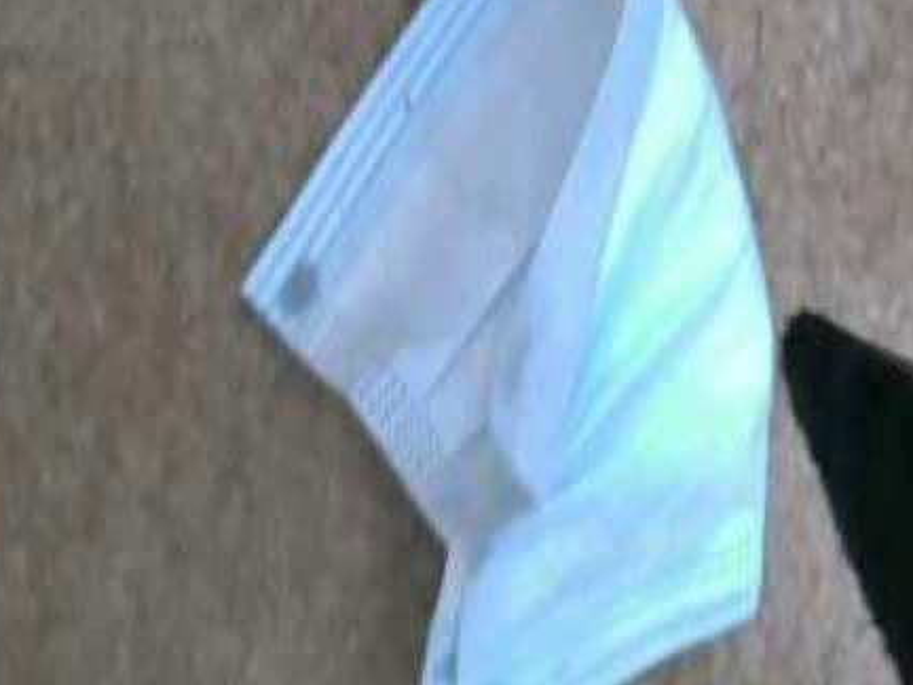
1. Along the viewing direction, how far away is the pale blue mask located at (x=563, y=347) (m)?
around 0.194 meters
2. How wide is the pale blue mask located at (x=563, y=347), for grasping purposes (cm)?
around 9.0 centimeters
